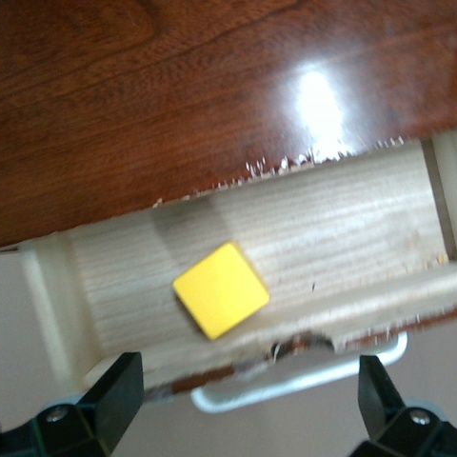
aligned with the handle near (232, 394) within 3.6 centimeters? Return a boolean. false
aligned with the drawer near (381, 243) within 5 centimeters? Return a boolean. false
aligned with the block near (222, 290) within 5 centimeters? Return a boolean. true
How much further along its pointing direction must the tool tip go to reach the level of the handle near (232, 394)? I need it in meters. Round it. about 0.10 meters
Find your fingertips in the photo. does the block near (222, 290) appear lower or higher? higher
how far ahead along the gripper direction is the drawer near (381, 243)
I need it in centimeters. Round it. about 14 centimeters
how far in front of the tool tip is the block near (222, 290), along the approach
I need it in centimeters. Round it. about 8 centimeters
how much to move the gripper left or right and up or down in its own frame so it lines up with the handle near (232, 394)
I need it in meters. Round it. left by 0.02 meters, then down by 0.07 meters
